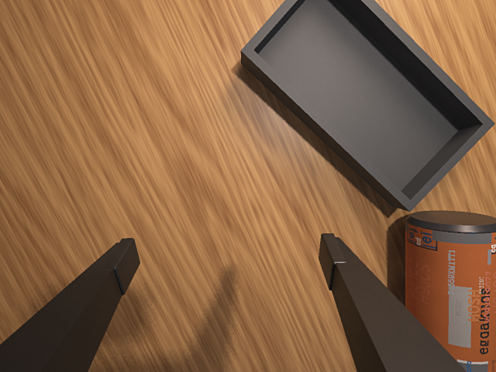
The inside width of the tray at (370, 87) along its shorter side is 8.4cm.
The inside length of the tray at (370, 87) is 17.6cm.
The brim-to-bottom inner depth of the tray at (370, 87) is 2.2cm.
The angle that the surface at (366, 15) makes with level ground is 90 deg.
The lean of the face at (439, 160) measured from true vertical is 0 deg.
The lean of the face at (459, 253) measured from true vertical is 62 deg.
